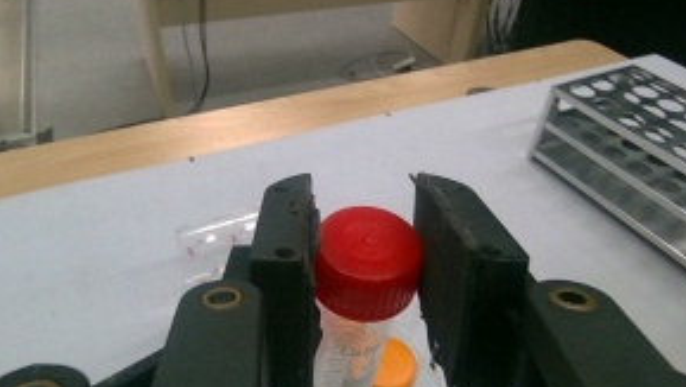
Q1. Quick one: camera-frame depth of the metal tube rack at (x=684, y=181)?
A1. ~38.6 centimeters

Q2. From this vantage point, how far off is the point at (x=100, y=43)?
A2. ~216.1 centimeters

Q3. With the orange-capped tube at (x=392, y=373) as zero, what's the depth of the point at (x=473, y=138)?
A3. ~33.3 centimeters

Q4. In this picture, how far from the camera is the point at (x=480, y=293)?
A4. ~8.0 centimeters

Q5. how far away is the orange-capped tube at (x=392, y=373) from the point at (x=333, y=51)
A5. ~212.5 centimeters

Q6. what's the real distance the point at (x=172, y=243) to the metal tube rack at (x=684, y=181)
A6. ~37.2 centimeters

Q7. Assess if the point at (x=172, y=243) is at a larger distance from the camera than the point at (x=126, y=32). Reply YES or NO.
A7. NO

